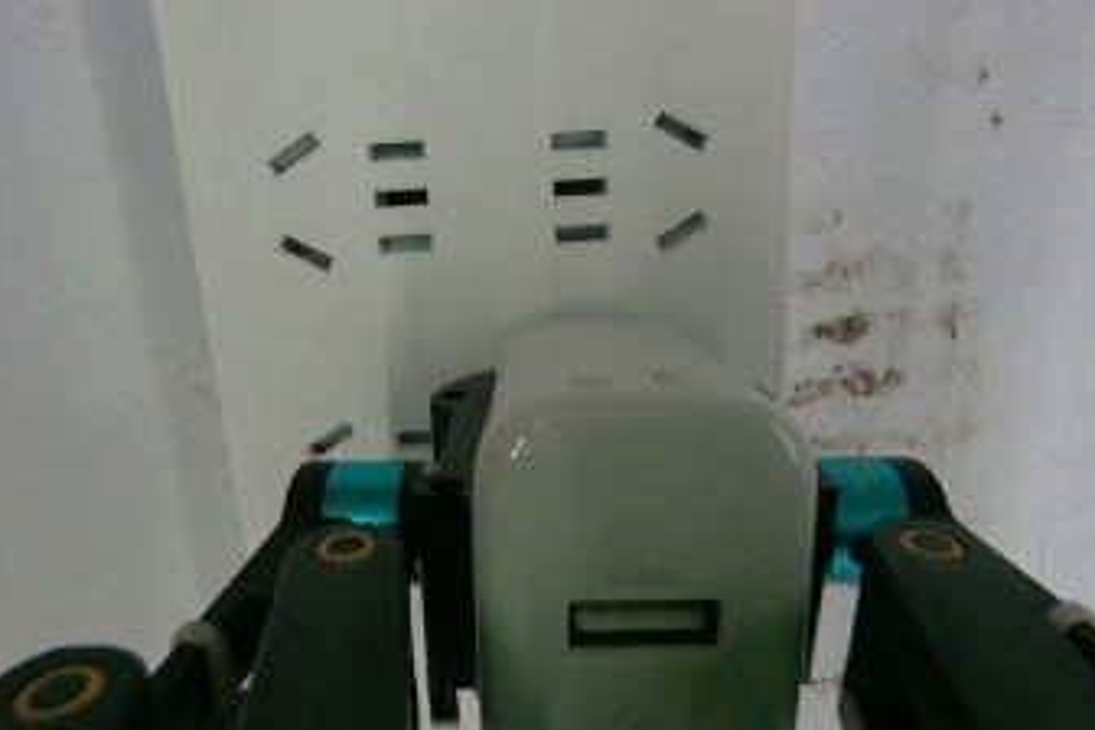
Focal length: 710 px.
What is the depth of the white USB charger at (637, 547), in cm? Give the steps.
Real span ≈ 3.0 cm
Endpoints: (474, 547), (813, 547)
Span in the image = 813 − 474 = 339 px
Depth = focal length × real span / span in the image = 710 × 3.0 / 339 = 6.3 cm
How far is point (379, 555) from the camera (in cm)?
7.0
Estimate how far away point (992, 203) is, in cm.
13.0
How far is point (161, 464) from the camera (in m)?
0.14
